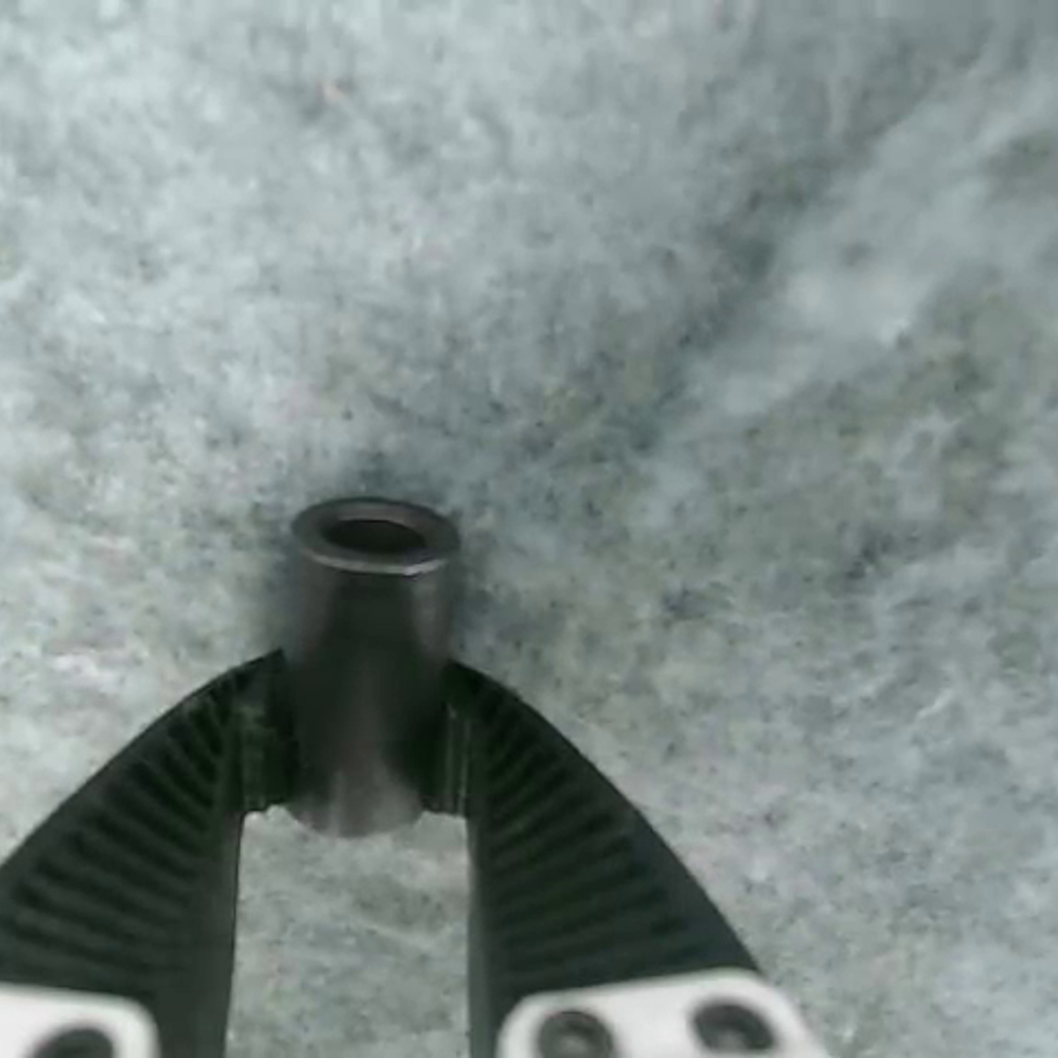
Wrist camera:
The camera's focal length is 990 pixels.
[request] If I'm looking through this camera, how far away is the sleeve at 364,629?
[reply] The sleeve at 364,629 has a depth from the camera of 101 mm.
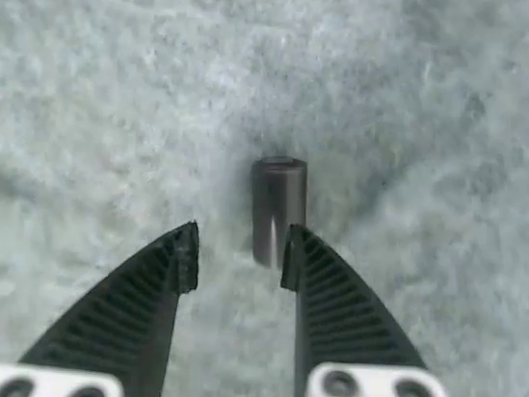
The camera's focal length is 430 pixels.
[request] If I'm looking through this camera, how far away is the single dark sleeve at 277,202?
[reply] The single dark sleeve at 277,202 has a depth from the camera of 143 mm.
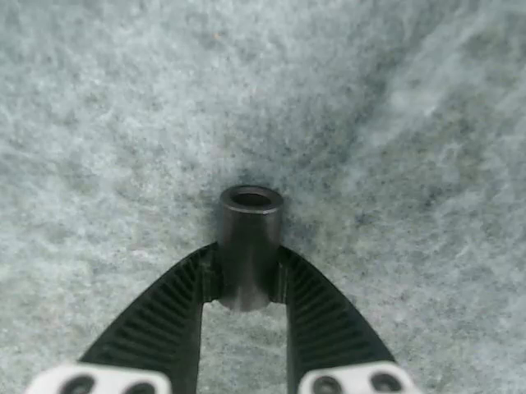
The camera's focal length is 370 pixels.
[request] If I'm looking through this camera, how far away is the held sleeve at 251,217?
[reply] The held sleeve at 251,217 has a depth from the camera of 99 mm.
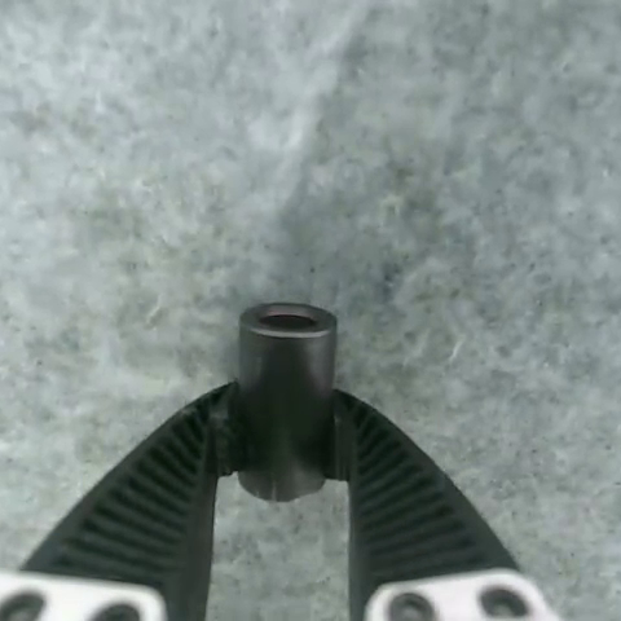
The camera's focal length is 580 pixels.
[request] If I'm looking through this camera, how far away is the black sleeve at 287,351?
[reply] The black sleeve at 287,351 has a depth from the camera of 105 mm.
